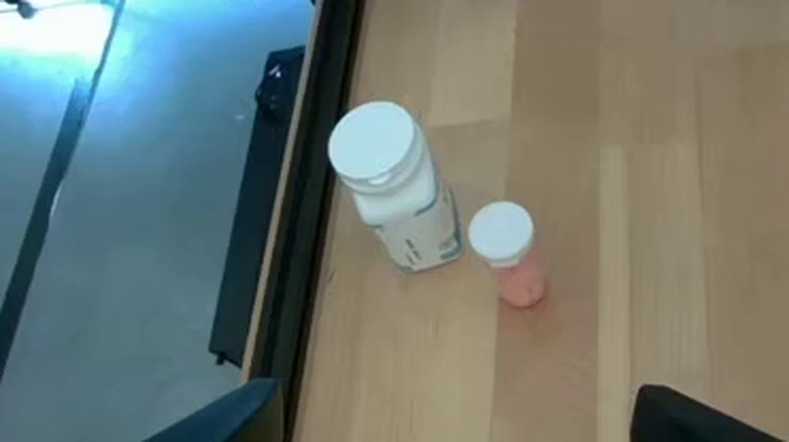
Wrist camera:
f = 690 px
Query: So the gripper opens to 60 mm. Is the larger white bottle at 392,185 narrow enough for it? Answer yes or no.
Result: Yes
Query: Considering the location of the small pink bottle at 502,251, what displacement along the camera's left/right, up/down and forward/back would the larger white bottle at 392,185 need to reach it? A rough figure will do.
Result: Right 45 mm, then down 29 mm, then back 14 mm
